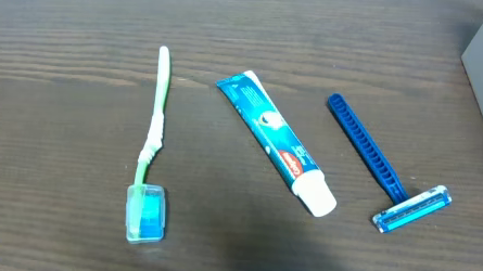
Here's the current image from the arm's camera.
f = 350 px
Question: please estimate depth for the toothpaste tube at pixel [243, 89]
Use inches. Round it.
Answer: I'd estimate 11in.

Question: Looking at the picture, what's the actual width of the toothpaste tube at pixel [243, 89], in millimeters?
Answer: Close to 23mm.

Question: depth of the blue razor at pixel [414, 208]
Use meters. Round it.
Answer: The depth is 0.21m.

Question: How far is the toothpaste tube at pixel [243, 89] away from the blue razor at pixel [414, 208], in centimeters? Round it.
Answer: I get 14cm.

